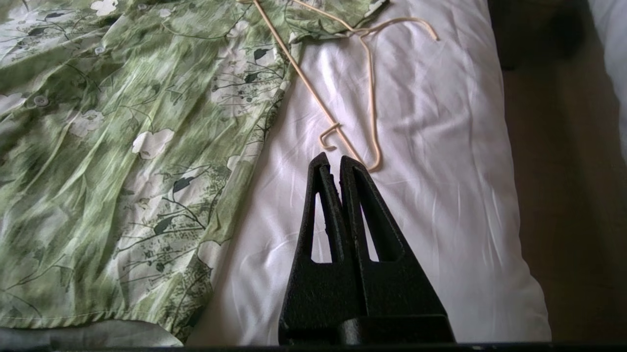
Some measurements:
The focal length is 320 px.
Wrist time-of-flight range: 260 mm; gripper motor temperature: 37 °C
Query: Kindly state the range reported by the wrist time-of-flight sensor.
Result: The wrist time-of-flight sensor reports 260 mm.
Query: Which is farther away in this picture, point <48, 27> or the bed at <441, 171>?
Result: point <48, 27>
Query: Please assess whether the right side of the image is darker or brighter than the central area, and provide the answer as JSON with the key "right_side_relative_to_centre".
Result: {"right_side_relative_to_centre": "darker"}
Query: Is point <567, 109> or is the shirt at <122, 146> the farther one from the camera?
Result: point <567, 109>
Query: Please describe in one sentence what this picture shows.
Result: A black two-fingered gripper is positioned above white bedding, on which lie a green floral piece of fabric and a thin tan hanger.
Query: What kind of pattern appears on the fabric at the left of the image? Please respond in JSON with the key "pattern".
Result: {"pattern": "floral and botanical, with flowers, leaves and branches"}
